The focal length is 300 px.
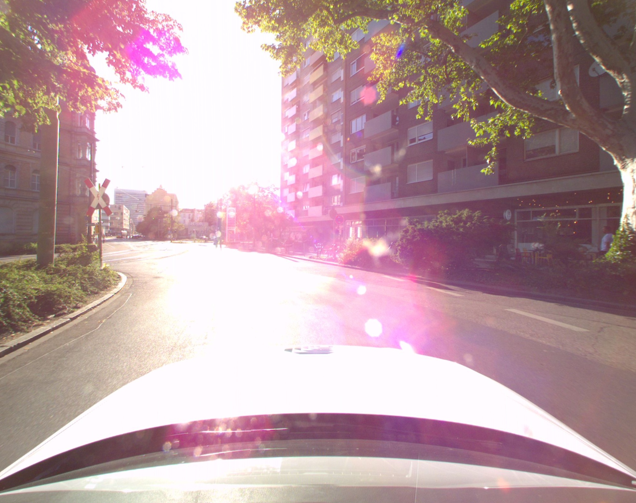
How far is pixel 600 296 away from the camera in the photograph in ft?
24.3

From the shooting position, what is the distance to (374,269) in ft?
45.1

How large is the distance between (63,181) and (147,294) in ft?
114

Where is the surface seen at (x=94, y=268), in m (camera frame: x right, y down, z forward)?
(-6.52, 0.48, 8.44)

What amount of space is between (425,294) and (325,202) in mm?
36220

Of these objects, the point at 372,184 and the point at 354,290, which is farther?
the point at 372,184

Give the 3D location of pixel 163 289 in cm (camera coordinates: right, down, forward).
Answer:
(-448, 107, 853)

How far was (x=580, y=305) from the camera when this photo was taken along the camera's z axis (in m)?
7.01

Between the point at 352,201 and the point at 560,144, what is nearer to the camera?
the point at 560,144

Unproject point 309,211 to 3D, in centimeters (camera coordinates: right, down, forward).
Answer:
(-132, -574, 4304)

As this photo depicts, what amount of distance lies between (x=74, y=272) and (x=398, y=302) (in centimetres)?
866

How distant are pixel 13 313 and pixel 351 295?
21.4ft

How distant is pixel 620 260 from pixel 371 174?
1989 cm

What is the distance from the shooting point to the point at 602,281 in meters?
7.47

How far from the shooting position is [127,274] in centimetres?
1135

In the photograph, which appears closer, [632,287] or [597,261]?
[632,287]

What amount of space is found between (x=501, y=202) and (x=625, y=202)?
10.1 metres

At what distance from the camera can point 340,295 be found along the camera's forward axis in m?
7.86

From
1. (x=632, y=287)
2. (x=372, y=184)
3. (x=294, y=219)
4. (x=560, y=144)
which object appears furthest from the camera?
(x=294, y=219)

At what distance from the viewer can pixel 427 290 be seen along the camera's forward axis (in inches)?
339

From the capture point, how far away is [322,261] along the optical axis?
18.4 meters

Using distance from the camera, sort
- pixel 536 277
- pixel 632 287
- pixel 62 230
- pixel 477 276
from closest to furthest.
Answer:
pixel 632 287 → pixel 536 277 → pixel 477 276 → pixel 62 230

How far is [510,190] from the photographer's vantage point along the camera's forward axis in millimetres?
15272
